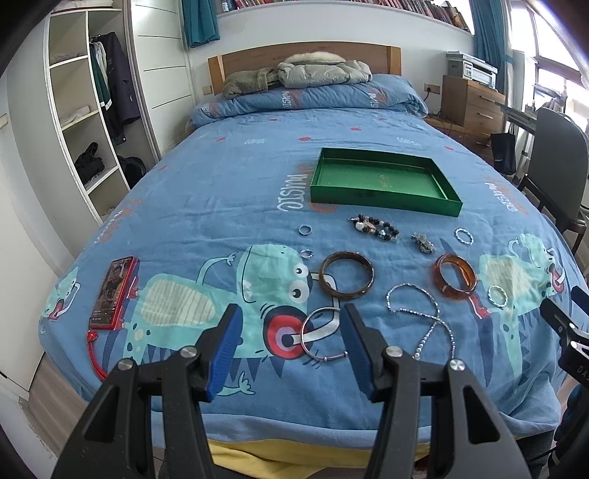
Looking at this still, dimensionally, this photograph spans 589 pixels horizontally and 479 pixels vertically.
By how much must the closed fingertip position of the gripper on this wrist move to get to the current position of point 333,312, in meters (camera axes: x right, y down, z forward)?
(0.051, 0.044, 0.135)

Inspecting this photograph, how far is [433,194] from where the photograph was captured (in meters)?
0.408

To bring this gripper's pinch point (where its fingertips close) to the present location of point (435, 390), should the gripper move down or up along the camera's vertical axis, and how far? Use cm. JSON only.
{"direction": "down", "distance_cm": 1.9}

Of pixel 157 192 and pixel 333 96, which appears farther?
pixel 333 96

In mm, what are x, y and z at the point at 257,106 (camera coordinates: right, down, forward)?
(-210, -877, 1190)

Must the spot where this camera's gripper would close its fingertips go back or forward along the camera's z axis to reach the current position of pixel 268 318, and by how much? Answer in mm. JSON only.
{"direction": "forward", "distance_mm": 141}

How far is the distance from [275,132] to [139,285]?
0.742 metres

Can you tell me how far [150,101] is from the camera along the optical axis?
103.2 centimetres

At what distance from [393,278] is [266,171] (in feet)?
1.296

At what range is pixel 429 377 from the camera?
0.063 meters

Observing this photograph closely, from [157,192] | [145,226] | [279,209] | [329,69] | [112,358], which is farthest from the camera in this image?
[329,69]

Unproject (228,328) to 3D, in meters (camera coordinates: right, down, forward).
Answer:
(-0.029, 0.037, 0.097)

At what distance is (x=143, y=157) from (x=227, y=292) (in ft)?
5.020

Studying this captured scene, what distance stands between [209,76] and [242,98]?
0.749 metres

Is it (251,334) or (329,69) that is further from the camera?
(329,69)

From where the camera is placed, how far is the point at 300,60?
1107mm

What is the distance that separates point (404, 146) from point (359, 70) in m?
0.915

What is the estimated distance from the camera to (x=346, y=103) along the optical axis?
3.761ft

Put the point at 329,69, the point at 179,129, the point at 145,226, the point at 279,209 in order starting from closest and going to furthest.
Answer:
the point at 279,209 → the point at 145,226 → the point at 329,69 → the point at 179,129

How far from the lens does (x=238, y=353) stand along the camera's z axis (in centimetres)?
23.9

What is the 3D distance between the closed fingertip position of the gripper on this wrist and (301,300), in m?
0.155

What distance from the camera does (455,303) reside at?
23.9 centimetres

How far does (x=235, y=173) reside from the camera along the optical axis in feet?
1.823

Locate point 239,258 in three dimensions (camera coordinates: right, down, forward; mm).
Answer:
(-79, 15, 339)

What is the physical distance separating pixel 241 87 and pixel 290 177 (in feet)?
3.553

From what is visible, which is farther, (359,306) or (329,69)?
(329,69)

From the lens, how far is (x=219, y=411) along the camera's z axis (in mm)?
193
